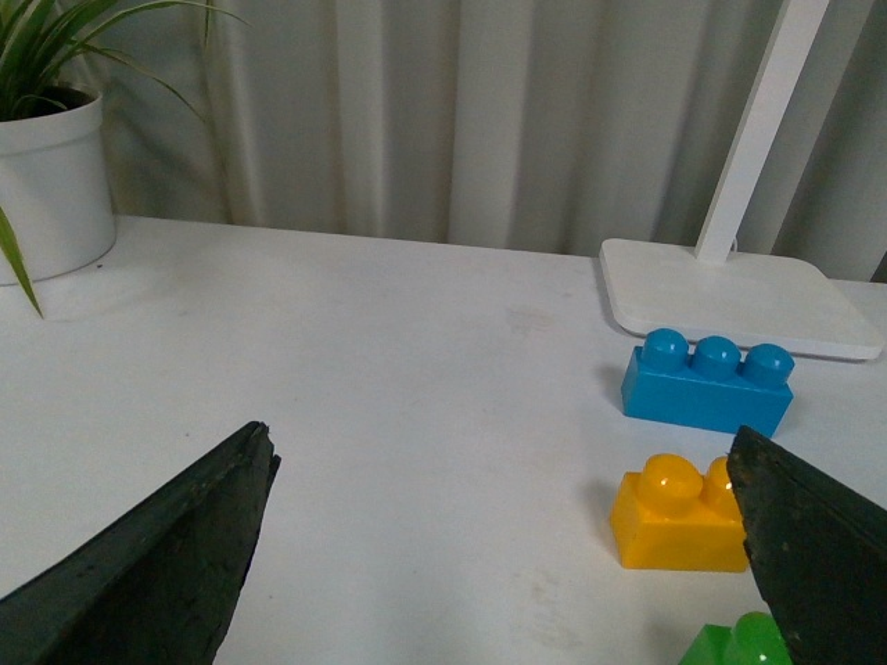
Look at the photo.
How far should I advance the hand so its fingertips are level with the yellow block?
Answer: 10.6 cm
Need to align with the yellow block: what's my horizontal and vertical correction?
Answer: 10.2 cm to the right; 14.0 cm down
